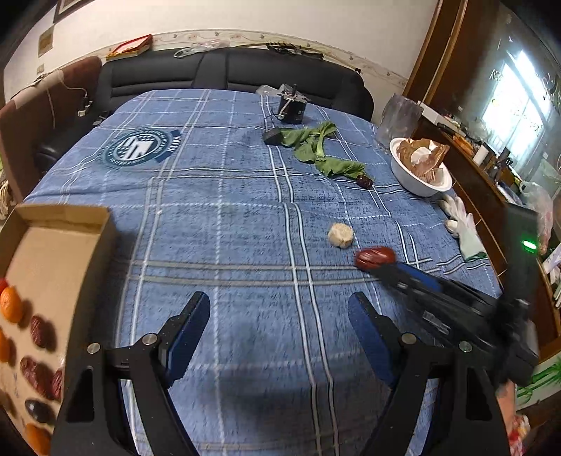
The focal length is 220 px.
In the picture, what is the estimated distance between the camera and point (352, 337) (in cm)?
17.1

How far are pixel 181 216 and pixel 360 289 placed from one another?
199 millimetres

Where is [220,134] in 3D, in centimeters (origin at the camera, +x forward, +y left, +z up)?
(33.3, 10.1, 17.5)

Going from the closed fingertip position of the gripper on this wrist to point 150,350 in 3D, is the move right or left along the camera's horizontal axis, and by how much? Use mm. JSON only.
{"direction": "left", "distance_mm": 49}

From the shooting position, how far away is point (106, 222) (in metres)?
0.14

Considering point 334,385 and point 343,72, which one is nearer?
point 334,385

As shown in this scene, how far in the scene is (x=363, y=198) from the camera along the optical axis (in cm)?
27.9

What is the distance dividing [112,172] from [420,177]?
0.50 meters

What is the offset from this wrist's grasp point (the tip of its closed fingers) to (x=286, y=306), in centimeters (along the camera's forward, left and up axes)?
(4.9, -0.6, -2.5)

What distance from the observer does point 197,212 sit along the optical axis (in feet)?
0.69

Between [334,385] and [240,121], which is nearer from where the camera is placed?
[334,385]

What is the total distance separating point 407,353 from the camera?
6.1 centimetres

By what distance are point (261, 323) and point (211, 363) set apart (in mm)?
53

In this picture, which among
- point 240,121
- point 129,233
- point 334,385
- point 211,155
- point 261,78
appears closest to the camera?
point 334,385

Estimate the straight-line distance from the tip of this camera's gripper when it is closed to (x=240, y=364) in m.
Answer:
0.07

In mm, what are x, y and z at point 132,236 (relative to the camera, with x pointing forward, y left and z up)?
(184, 151, -1)

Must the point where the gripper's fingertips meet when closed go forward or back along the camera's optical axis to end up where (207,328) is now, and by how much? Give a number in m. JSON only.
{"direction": "forward", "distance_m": 0.022}

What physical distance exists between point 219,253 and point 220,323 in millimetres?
67

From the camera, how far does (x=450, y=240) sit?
27.4 centimetres

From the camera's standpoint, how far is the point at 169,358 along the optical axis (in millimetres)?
63

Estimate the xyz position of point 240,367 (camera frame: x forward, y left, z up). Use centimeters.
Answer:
(13.9, 2.9, -9.8)

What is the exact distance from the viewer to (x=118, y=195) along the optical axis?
0.20 meters

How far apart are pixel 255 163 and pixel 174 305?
0.724 ft

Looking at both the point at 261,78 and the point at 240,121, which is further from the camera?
the point at 261,78

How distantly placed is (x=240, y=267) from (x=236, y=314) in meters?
0.04

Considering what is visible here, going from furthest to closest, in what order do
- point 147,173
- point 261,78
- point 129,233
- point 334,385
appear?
point 261,78 → point 147,173 → point 129,233 → point 334,385

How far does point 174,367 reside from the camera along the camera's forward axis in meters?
0.06
